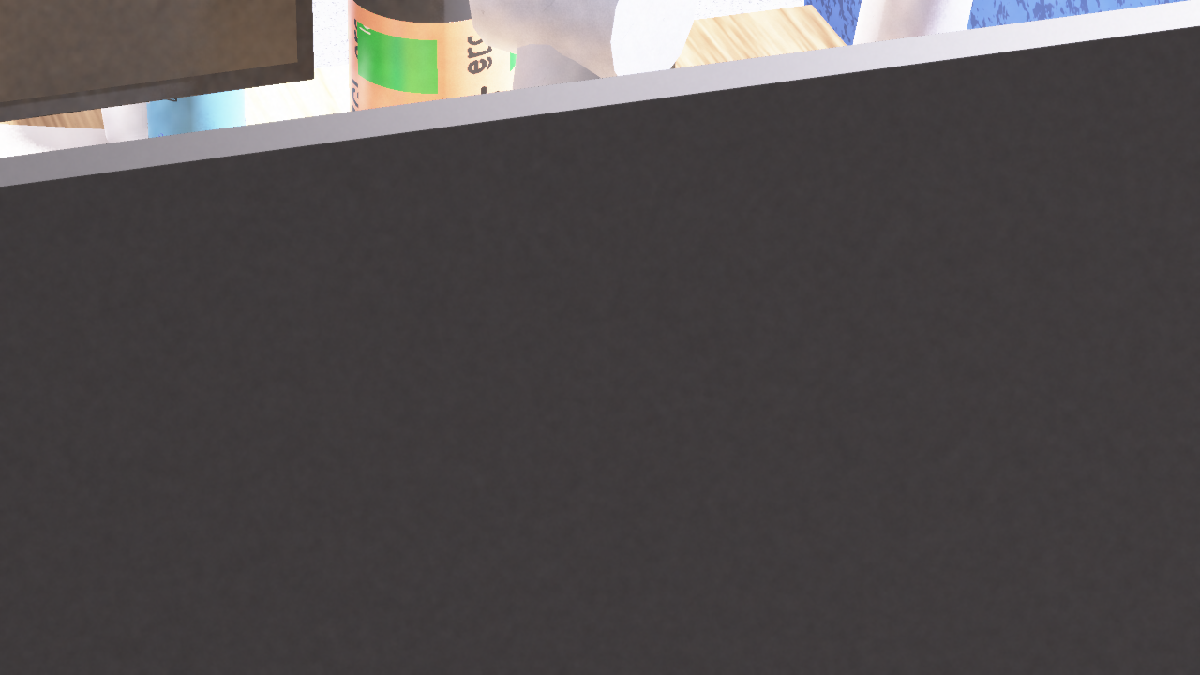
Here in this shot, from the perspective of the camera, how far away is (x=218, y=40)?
6.955 feet

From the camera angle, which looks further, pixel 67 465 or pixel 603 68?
pixel 603 68

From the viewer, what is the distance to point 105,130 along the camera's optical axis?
2308 millimetres

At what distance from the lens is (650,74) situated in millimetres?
1394

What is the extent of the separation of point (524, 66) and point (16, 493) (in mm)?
412

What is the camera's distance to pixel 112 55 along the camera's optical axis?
2104 millimetres

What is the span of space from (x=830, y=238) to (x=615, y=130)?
95mm

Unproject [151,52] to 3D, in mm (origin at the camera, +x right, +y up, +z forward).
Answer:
(-230, 146, 2111)

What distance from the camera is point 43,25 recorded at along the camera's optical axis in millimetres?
2083

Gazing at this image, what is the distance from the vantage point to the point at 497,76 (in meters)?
2.121

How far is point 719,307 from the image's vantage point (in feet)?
4.680

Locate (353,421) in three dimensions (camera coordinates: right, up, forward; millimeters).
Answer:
(-84, -29, 1402)

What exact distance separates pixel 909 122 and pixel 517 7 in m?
0.328

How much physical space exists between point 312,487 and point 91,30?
73.2 cm

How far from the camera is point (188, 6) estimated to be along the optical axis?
82.87 inches

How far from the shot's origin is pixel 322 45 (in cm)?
433.5

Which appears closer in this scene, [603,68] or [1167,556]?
[1167,556]

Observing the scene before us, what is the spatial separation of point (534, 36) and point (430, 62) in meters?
0.398

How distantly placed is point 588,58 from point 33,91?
1.618 feet

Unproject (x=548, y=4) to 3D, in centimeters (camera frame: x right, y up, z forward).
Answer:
(-2.1, 13.7, 169.5)

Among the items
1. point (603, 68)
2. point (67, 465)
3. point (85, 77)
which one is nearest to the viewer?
point (67, 465)

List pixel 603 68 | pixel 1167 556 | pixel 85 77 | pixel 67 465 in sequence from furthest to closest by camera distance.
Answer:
pixel 85 77
pixel 603 68
pixel 1167 556
pixel 67 465

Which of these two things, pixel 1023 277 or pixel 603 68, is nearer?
pixel 1023 277
